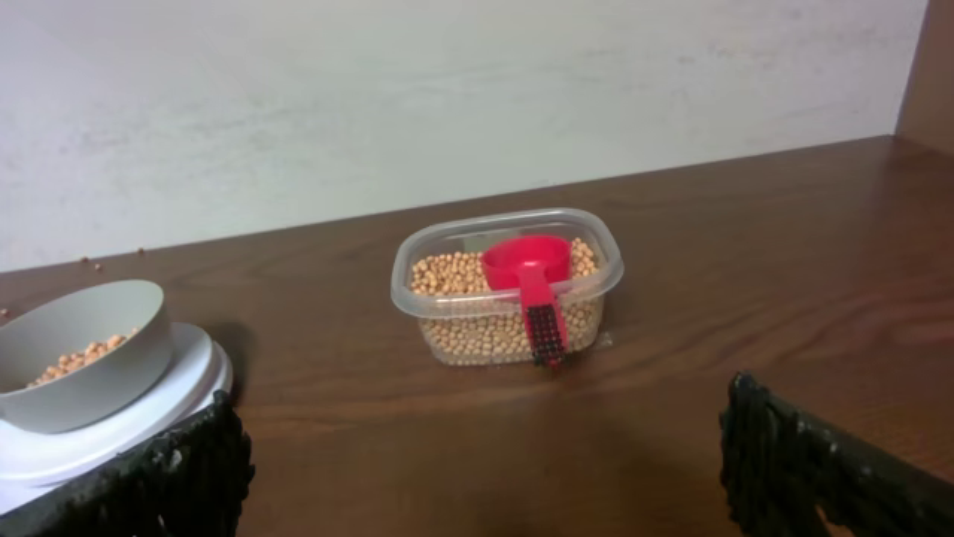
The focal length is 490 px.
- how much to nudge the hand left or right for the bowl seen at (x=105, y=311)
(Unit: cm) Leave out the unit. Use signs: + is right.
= -28
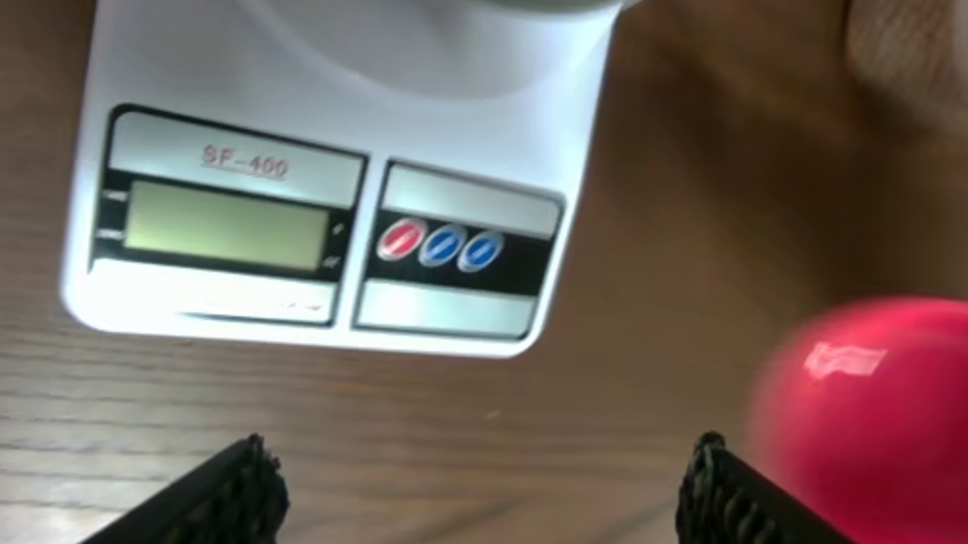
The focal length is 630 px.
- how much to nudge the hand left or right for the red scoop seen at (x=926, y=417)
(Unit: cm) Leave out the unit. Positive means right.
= +9
